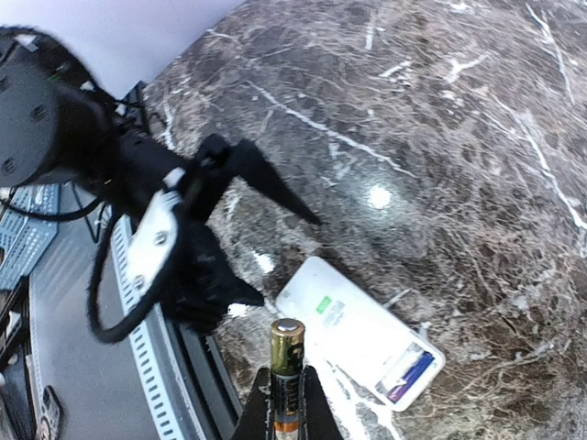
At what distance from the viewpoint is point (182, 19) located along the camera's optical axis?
0.547 metres

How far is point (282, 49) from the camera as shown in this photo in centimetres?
40.7

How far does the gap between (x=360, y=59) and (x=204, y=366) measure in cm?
38.1

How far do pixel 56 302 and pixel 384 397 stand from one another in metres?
0.575

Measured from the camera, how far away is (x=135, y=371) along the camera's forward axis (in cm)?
32.2

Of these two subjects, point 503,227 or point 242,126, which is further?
point 242,126

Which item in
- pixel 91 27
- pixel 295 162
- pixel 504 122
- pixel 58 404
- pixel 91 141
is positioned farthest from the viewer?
pixel 91 27

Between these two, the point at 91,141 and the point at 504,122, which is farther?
the point at 504,122

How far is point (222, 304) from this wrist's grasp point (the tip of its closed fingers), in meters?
0.042

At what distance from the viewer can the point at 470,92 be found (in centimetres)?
25.3

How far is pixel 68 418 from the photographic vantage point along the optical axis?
36.0 cm

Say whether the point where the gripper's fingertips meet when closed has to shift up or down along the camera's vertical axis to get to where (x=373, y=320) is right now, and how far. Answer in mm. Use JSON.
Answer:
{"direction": "down", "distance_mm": 21}

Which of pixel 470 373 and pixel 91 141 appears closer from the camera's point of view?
pixel 91 141

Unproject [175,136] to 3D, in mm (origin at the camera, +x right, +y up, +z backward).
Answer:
(-167, 129, -448)

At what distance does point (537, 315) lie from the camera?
171mm

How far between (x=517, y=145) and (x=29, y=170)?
0.334 metres

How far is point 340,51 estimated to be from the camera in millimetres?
352

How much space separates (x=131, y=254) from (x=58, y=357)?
0.478 m

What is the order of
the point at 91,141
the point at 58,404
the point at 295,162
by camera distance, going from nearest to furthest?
the point at 91,141, the point at 295,162, the point at 58,404

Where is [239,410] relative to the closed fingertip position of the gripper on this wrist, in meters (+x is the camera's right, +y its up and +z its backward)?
(-0.042, -0.123, -0.158)

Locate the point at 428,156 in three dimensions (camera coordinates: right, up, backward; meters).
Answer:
(0.127, 0.057, -0.255)

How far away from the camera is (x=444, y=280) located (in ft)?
0.708

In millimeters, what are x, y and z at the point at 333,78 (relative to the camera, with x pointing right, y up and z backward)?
(57, 167, -340)

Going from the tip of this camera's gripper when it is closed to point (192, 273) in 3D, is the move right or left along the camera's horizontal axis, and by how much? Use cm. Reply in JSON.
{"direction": "left", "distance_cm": 3.6}

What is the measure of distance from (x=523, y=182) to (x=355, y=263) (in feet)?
0.527

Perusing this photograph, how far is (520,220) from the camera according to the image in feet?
0.654

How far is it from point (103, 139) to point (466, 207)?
26.8cm
